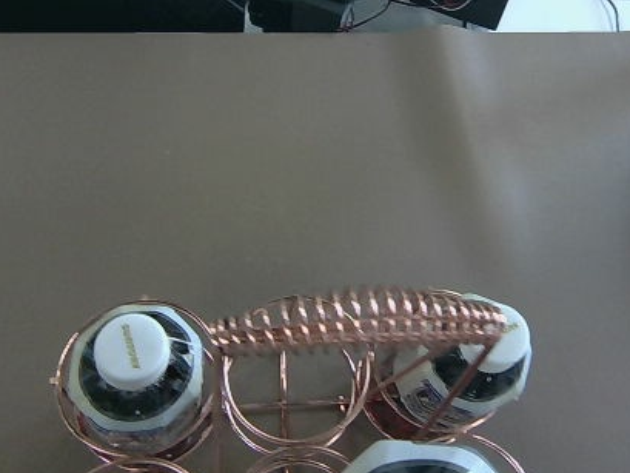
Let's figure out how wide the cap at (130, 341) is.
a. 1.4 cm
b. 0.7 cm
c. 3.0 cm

c

